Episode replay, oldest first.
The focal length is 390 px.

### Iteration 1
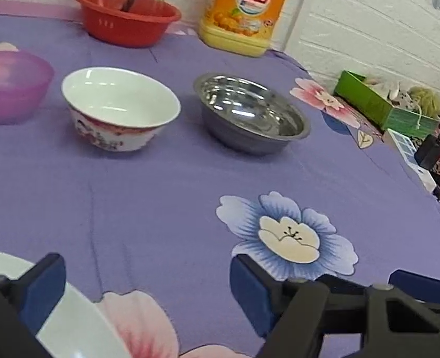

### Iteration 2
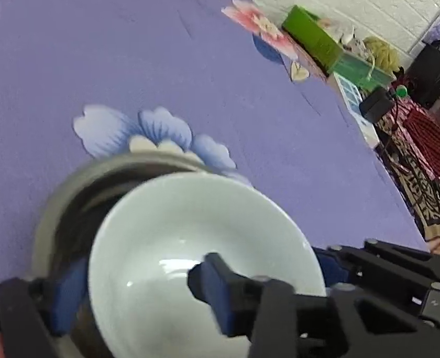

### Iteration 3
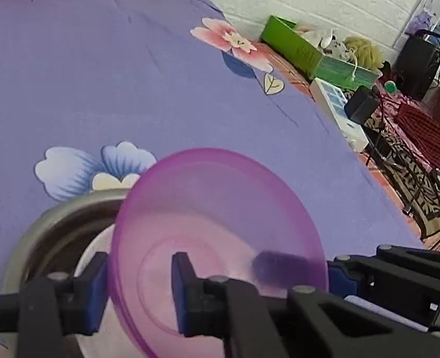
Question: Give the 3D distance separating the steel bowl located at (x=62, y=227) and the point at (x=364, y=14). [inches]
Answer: About 46.6 in.

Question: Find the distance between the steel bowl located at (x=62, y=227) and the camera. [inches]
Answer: About 7.2 in.

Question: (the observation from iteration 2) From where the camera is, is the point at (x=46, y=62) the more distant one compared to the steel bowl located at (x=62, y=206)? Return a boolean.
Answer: True

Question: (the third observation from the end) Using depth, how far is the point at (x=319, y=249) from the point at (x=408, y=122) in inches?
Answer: About 29.5 in.

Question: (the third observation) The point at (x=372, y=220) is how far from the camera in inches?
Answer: About 15.4 in.

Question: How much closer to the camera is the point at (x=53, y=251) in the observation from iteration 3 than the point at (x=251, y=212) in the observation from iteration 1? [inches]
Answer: 7.3 in.

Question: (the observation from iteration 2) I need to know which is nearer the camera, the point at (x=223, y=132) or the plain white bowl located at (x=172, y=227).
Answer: The plain white bowl located at (x=172, y=227).

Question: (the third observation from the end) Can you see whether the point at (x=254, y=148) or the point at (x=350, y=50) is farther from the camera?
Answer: The point at (x=350, y=50).

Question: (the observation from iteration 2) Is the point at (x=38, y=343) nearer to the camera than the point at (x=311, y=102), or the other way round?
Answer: The point at (x=38, y=343).

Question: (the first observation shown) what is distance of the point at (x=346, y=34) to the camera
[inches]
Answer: About 37.8 in.

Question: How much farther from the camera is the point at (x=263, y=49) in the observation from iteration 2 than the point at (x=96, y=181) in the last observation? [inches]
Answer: 9.3 in.

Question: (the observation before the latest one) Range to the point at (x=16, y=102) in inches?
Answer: About 9.3 in.

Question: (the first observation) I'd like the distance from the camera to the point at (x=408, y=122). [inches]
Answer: About 37.3 in.

